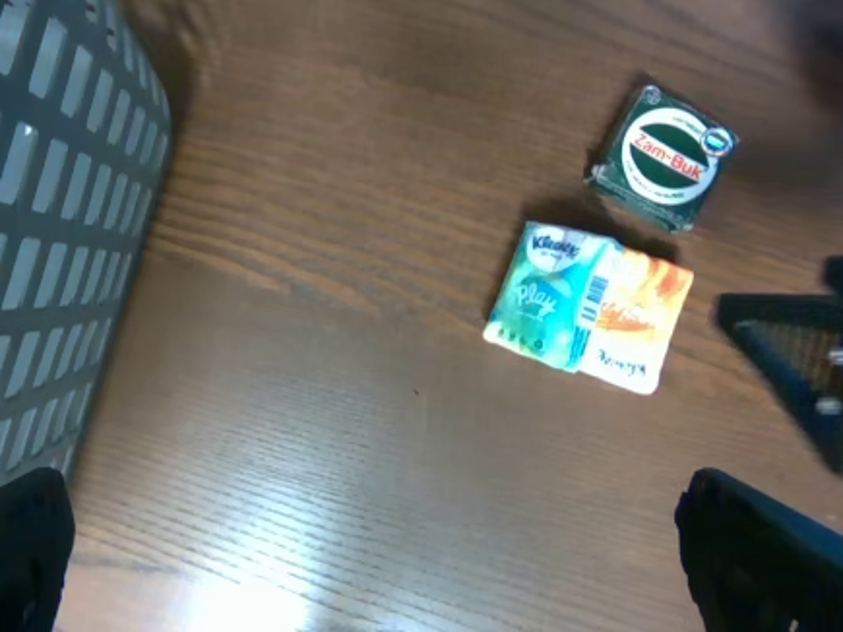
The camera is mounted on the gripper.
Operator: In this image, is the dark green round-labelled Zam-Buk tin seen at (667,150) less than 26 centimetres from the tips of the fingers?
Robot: Nope
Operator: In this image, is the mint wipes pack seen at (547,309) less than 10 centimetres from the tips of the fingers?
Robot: Nope
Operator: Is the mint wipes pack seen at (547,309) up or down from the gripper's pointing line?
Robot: Down
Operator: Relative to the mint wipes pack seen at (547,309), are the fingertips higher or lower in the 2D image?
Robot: Lower
